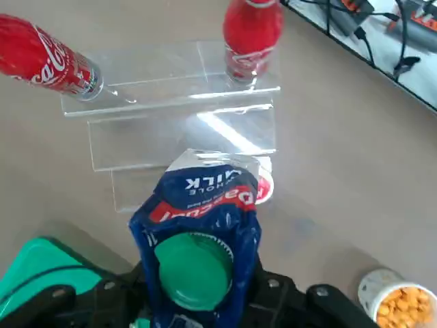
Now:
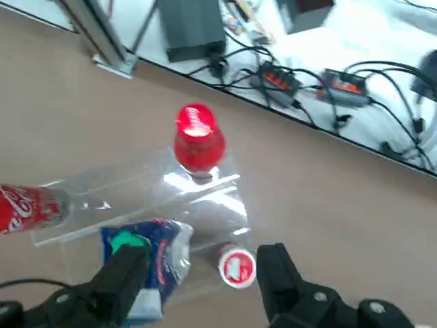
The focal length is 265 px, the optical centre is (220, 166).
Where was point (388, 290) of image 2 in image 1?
[395, 248]
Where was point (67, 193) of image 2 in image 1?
[100, 68]
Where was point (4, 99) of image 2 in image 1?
out of view
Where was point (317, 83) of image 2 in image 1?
[394, 10]
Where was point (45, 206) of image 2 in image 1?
[77, 69]
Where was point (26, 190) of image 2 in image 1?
[61, 44]
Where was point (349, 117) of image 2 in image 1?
[417, 61]
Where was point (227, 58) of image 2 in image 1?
out of view
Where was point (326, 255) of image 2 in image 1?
[343, 202]
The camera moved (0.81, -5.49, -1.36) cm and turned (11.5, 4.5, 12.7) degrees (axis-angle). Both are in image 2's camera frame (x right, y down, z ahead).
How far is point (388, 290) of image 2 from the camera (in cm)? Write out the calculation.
In image 1: (395, 248)
Lens distortion: small
Corrected for the turn = (395, 248) rotated by (-11.5, -4.5, -12.7) degrees = (397, 264)
Parallax in y = 264 - 290 = -26 px
Pixels from centre = 264 - 166 = 98 px
Depth = (focal length · move down - pixels from centre · move ahead) / parallax = (265 · (-5.49) - 98 · (-1.36)) / (-26) = (-1454.85 - (-133.28)) / (-26) = -1321.57 / (-26) = 50.8 cm
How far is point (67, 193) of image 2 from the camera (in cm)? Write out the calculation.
In image 1: (100, 68)
Lens distortion: small
Corrected for the turn = (100, 68) rotated by (-11.5, -4.5, -12.7) degrees = (67, 152)
Parallax in y = 152 - 193 = -41 px
Pixels from centre = 152 - 166 = -14 px
Depth = (focal length · move down - pixels from centre · move ahead) / parallax = (265 · (-5.49) - (-14) · (-1.36)) / (-41) = (-1454.85 - 19.04) / (-41) = -1473.89 / (-41) = 35.9 cm
